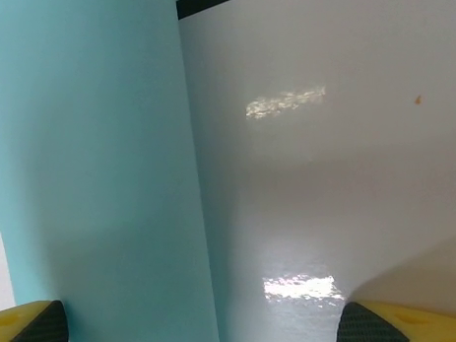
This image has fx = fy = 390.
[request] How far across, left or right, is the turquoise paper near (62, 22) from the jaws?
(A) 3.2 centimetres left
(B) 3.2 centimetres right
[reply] A
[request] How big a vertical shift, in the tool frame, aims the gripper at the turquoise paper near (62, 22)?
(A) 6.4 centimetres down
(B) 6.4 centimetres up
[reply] B
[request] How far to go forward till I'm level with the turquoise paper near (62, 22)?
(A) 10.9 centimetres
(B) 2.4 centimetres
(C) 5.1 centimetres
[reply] B
